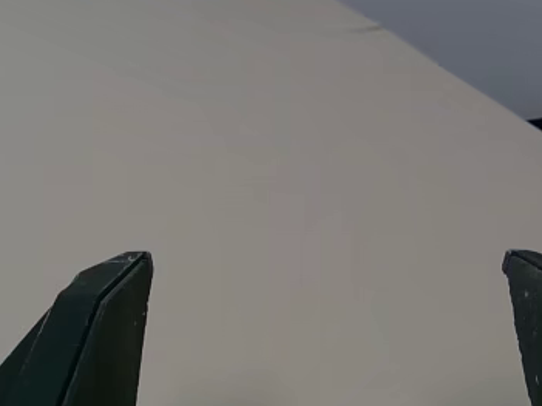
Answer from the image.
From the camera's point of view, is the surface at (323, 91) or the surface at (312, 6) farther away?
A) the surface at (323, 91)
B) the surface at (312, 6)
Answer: B)
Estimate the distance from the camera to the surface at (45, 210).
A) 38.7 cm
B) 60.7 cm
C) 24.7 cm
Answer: C)
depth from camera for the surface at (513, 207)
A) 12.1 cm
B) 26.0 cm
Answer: B)
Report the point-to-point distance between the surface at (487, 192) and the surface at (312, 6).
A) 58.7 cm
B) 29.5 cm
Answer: B)
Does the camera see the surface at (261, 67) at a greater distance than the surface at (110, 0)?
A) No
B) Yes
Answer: A)
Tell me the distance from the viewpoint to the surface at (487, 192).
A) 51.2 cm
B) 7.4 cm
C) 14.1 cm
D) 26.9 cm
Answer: D)
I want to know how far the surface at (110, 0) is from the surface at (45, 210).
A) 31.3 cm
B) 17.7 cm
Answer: A)
